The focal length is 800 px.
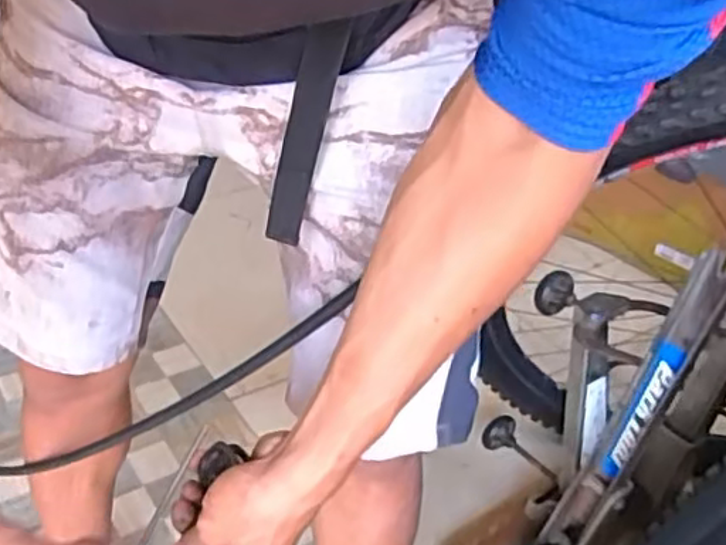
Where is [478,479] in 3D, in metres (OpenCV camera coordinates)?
(0.168, 0.312, 1.229)

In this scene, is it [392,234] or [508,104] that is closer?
[508,104]

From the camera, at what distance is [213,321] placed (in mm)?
1652

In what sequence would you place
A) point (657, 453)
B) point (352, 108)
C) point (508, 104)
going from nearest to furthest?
point (508, 104) < point (352, 108) < point (657, 453)

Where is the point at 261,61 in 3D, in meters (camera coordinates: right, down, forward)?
(-0.063, -0.126, 0.483)

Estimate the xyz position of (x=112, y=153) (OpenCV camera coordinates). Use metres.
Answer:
(-0.183, -0.087, 0.566)

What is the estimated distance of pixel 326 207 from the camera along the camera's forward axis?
1.789 ft

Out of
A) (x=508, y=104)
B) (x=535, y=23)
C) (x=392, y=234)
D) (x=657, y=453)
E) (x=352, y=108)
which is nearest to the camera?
(x=535, y=23)

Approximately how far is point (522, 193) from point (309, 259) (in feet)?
0.783

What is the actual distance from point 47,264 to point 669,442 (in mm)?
806

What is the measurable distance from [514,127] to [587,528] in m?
0.706

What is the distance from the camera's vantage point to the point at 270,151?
533mm

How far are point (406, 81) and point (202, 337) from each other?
1206 mm

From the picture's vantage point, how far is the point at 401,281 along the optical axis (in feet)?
1.392

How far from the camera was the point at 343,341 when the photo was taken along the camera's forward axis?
0.448 metres

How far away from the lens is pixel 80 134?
54.2 cm

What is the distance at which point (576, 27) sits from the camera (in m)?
0.322

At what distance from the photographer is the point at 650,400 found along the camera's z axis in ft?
2.982

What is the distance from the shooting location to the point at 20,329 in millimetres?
627

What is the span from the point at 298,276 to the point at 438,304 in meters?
0.220

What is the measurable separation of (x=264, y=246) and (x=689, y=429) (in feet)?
3.043

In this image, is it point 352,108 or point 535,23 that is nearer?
point 535,23

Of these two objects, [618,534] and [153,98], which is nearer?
[153,98]
